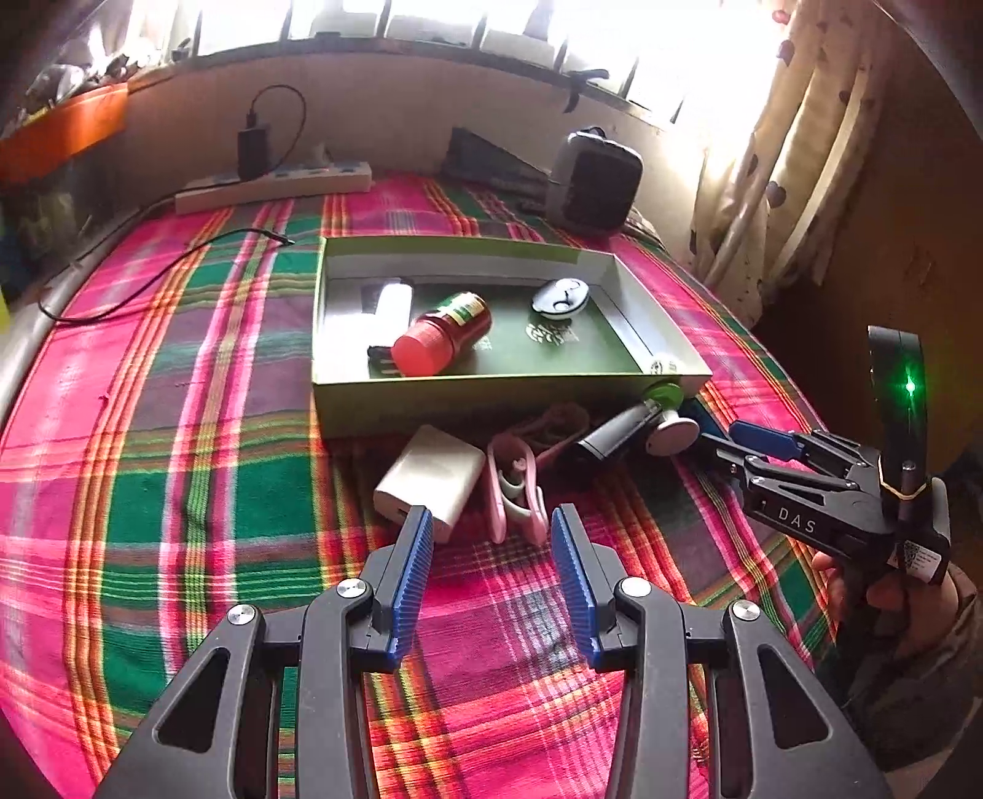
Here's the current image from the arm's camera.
For the power strip to be deleted by the crop, which half of the frame should be trimmed off, left or right? -> left
Comparing closeness to the camera, which of these claims is accurate: the power strip is nearer or the pink clip is nearer? -> the pink clip is nearer
Using screen coordinates where y increases downward, is the dy needed to move a cursor from the beige power bank to the power strip positive or negative? -> negative
To touch the power strip, would the camera have to travel farther than the beige power bank is from it? -> yes
In a coordinate system for this image where y increases upward, would the power strip get a higher y value than the red-capped bottle at pixel (x=443, y=335)? -> yes
Which is horizontally closer to the image's right edge, the power strip or the red-capped bottle at pixel (x=443, y=335)? -> the red-capped bottle
